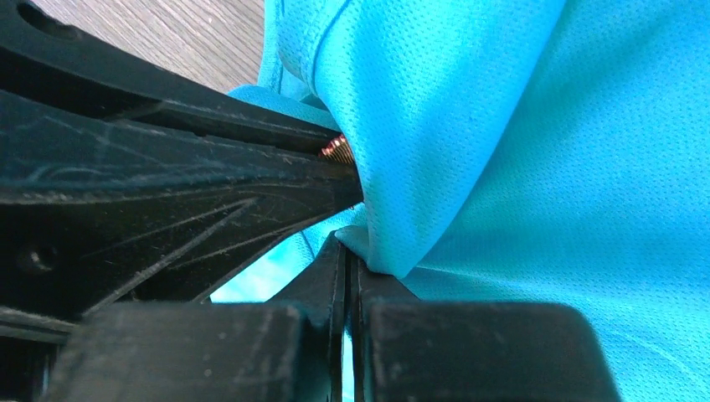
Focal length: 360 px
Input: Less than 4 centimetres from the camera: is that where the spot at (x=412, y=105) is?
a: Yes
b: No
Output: b: No
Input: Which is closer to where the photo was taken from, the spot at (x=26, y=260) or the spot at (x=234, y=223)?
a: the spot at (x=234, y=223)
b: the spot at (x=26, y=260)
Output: b: the spot at (x=26, y=260)
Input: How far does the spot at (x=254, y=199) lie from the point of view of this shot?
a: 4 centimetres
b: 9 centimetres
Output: b: 9 centimetres
